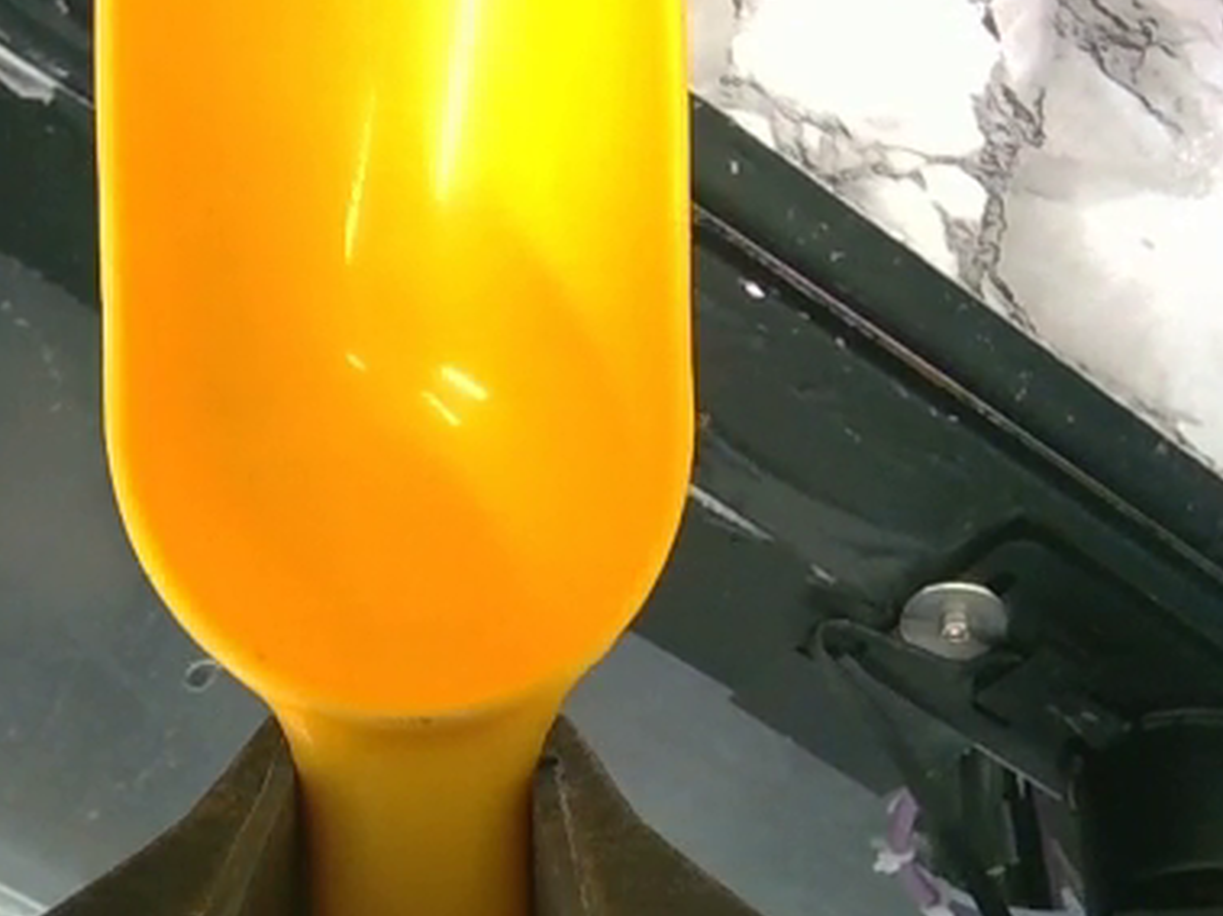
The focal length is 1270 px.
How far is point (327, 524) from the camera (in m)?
0.129
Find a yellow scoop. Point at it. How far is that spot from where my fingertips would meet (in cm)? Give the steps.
Where the fingertips would meet: at (434, 736), depth ≈ 14.9 cm
Yellow scoop: at (392, 108), depth ≈ 13.3 cm
Ahead = object depth − fingertip depth = 13.3 − 14.9 = -1.6 cm
Right of the fingertips ≈ -0.4 cm
Down from the fingertips ≈ -6.8 cm
Total distance = √(ahead² + right² + down²) = √((-1.6)² + (-0.4)² + (-6.8)²) = 7.0 cm
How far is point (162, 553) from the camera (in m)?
0.125
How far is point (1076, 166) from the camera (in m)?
0.277
